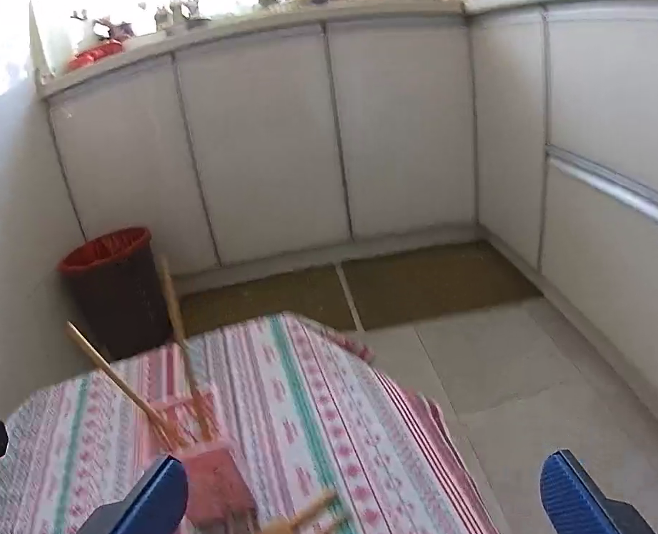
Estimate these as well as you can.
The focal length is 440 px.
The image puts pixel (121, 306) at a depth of 102 cm.
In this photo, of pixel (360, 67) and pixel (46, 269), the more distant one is pixel (360, 67).
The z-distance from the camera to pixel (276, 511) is 36 cm.
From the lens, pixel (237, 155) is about 118 cm away.
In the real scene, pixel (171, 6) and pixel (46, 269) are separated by 113 cm, point to point.
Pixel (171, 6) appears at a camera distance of 144 cm.
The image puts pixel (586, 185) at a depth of 74 cm.
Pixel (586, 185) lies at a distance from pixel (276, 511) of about 78 cm.
